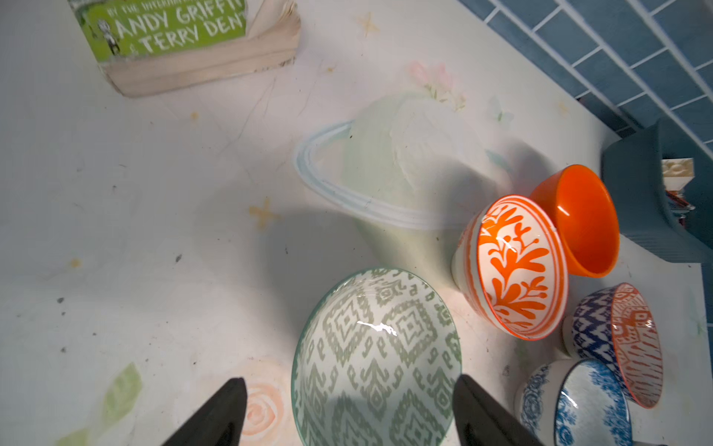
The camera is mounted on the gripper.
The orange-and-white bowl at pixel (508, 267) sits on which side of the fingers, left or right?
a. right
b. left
a
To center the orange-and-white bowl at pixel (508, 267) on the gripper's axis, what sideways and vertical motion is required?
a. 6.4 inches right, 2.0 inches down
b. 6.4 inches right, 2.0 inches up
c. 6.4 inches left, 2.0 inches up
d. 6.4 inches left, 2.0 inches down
a
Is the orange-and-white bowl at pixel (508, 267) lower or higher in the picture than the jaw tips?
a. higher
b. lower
a
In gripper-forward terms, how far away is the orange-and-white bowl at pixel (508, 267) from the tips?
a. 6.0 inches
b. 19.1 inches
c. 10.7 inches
a
